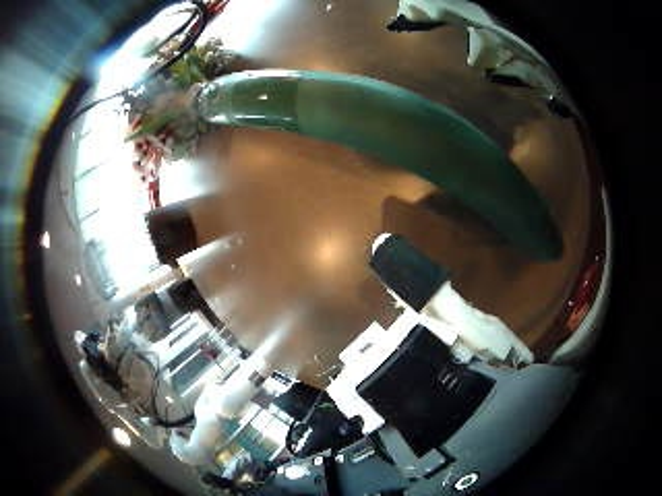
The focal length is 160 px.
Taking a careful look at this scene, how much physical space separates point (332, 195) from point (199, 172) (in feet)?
0.70

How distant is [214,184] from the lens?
164 millimetres

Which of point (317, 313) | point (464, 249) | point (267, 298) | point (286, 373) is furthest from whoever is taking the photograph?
point (286, 373)

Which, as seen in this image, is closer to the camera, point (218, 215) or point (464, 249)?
point (464, 249)

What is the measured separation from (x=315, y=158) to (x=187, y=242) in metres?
0.32

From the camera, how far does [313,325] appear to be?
0.17 metres

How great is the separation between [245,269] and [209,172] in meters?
0.14

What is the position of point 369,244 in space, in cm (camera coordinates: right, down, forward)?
(2.9, 0.0, 10.0)

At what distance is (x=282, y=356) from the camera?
28.3cm

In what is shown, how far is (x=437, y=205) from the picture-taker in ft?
0.23

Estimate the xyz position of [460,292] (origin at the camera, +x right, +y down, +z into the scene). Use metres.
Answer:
(0.089, 0.032, 0.080)

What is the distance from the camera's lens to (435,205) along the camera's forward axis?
0.237 ft

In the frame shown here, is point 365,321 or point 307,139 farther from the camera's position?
point 365,321

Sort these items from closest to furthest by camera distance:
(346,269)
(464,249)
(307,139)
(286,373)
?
(464,249) < (307,139) < (346,269) < (286,373)

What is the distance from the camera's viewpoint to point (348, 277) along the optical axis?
0.12 m

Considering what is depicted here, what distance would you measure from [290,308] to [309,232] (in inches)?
4.30

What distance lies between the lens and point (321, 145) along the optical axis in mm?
89

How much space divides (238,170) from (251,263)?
0.355 ft

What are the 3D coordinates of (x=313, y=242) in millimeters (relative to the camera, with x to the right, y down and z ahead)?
(-10, -1, 122)

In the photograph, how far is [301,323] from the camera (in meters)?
0.18

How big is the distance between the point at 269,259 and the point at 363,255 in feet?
0.33

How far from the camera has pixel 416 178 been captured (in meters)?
0.07

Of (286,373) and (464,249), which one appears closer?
(464,249)
